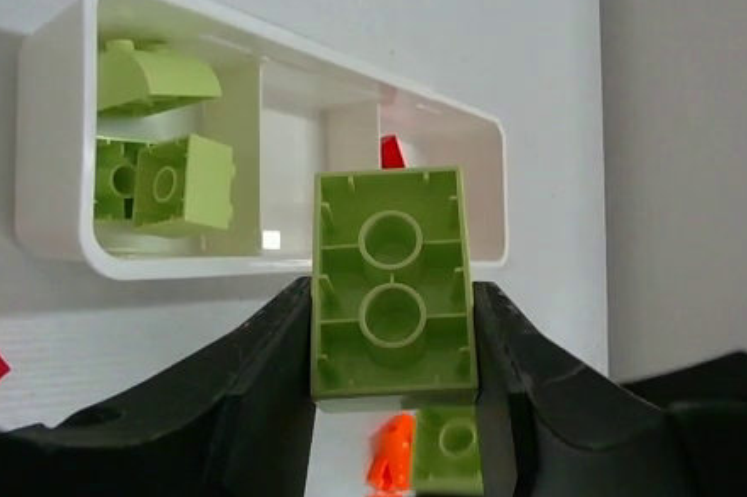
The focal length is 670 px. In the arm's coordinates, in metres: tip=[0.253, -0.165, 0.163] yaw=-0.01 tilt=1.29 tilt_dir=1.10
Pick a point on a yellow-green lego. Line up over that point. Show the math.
Yellow-green lego: at (391, 265)
Going straight down, the gripper lands at: (33, 305)
Error right in the image ≈ -0.016 m (measured in the arm's xy plane; from this camera angle, the point appears right of the landing spot)
Error up in the image ≈ 0.005 m
Image right, in the arm's axes = (cos(yaw), sin(yaw)) = (cos(-0.01), sin(-0.01)) = (1.000, -0.010)
Image up, in the arm's axes = (-sin(yaw), cos(yaw)) = (0.010, 1.000)
Move = error right · image right + error up · image up = -0.016 · (1.000, -0.010) + 0.005 · (0.010, 1.000) = (-0.016, 0.005) m
Goal = tip + move = (0.253, -0.165) + (-0.016, 0.005) = (0.237, -0.160) m
Distance to move = √((-0.016)² + 0.005²) = 0.017 m
Lined up already (within 0.02 m)? 0.017 < 0.02, so yes
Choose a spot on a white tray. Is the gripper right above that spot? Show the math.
White tray: at (51, 168)
Going straight down, the gripper lands at: (33, 305)
Error right in the image ≈ -0.017 m (measured in the arm's xy plane; from this camera angle, the point appears right of the landing spot)
Error up in the image ≈ 0.042 m
Image right, in the arm's axes = (cos(yaw), sin(yaw)) = (cos(-0.01), sin(-0.01)) = (1.000, -0.010)
Image up, in the arm's axes = (-sin(yaw), cos(yaw)) = (0.010, 1.000)
Move = error right · image right + error up · image up = -0.017 · (1.000, -0.010) + 0.042 · (0.010, 1.000) = (-0.017, 0.042) m
Goal = tip + move = (0.253, -0.165) + (-0.017, 0.042) = (0.236, -0.123) m
Distance to move = √((-0.017)² + 0.042²) = 0.045 m
Lined up (within 0.02 m)? 0.045 ≥ 0.02, so no
